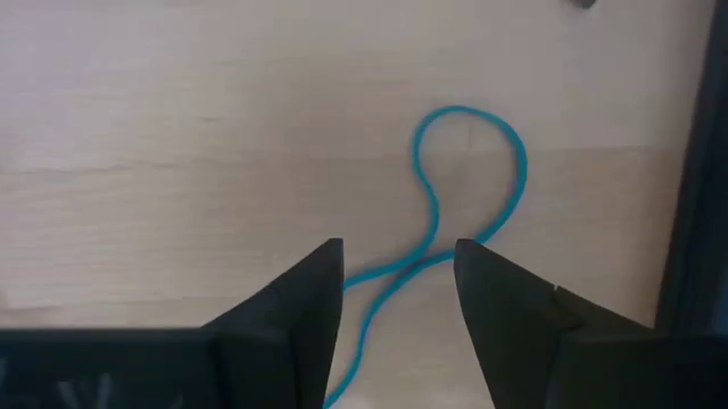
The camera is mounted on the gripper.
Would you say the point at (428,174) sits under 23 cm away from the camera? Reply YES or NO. YES
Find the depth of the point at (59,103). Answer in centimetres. It's 11.1 cm away.
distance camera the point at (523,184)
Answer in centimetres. Estimated at 12.2 cm.
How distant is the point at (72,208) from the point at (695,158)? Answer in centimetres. approx 20.4 cm
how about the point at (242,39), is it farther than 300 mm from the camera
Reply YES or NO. NO
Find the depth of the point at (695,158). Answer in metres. It's 0.120 m away.
